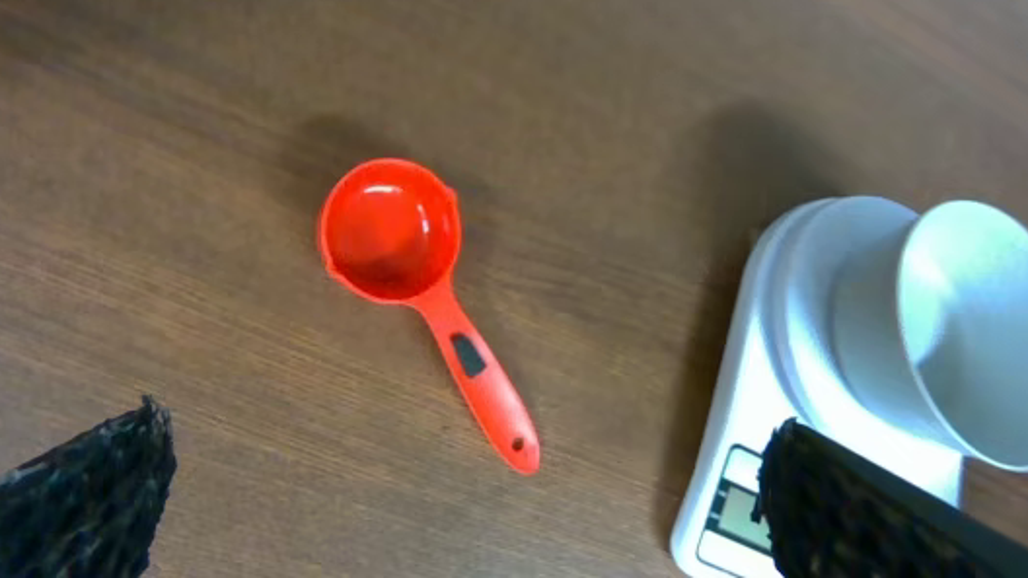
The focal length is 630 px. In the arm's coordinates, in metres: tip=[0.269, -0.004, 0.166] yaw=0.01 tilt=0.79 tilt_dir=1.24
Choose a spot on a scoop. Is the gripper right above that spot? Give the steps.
Scoop: at (394, 238)
Where the gripper would land: (332, 423)
Error right in the picture ≈ 0.021 m
Error up in the picture ≈ 0.079 m
Picture right, in the arm's axes = (cos(yaw), sin(yaw)) = (cos(0.01), sin(0.01)) = (1.000, 0.010)
Picture up, in the arm's axes = (-sin(yaw), cos(yaw)) = (-0.010, 1.000)
Move = error right · picture right + error up · picture up = 0.021 · (1.000, 0.010) + 0.079 · (-0.010, 1.000) = (0.020, 0.079) m
New position = tip + move = (0.269, -0.004) + (0.020, 0.079) = (0.289, 0.075) m
Distance to move = √(0.020² + 0.079²) = 0.081 m
Lined up (within 0.02 m)? 0.081 ≥ 0.02, so no
